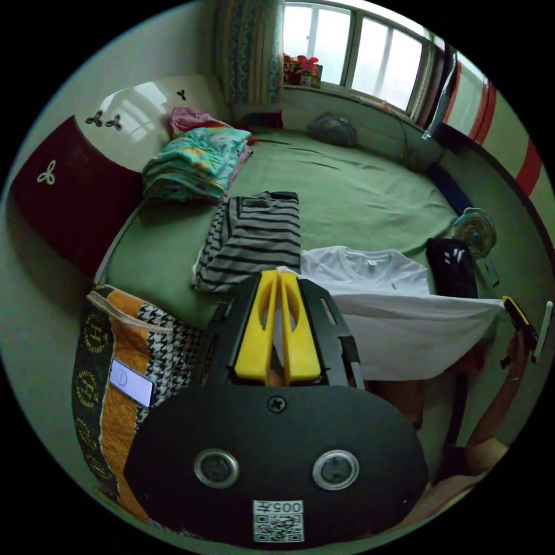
Quick one: the spot at pixel (255,170) or the spot at pixel (181,313), which is farther out from the camera?
The spot at pixel (255,170).
Depth estimate for the spot at pixel (178,277), please. Measure in mm.
451 millimeters.
Under 350 millimeters from the camera, the spot at pixel (310,237)? Return a boolean.
False
i need the depth for the spot at pixel (170,282)
Measure in mm.
443 millimeters.
Tell me the distance between the camera and the spot at pixel (361,256). Measure in mm.
528 millimeters.
How far does the camera sit from the spot at pixel (324,169), in mm?
801 millimeters.
I'm wondering how far the spot at pixel (324,169) is from the spot at pixel (170,282). Measure in mm.
966 millimeters.
